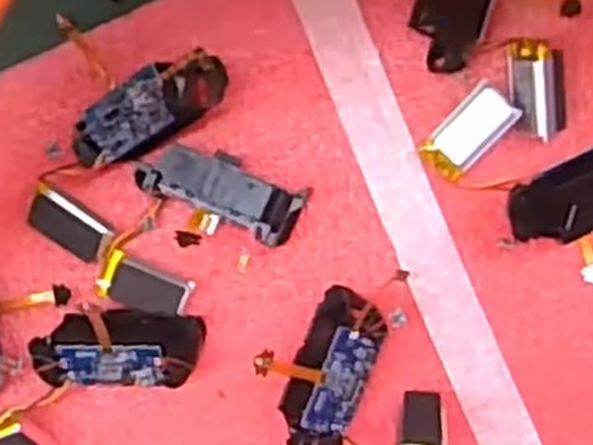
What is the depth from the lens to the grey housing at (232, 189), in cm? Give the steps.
Opposite edges: (145, 158), (297, 224)
Real size across the line of sight ≈ 5.4 cm
Size in pixels = √((297 - 145)² + (224 - 158)²) = 166 px
Focal length ≈ 1010 px
Depth = focal length × real size / size in pixels = 1010 × 5.4 / 166 = 32.9 cm
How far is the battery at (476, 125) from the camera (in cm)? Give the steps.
Opposite edges: (432, 169), (506, 96)
Real size across the line of sight ≈ 3.3 cm
Size in pixels = √((506 - 432)² + (169 - 96)²) = 104 px
Depth = focal length × real size / size in pixels = 1010 × 3.3 / 104 = 32.0 cm
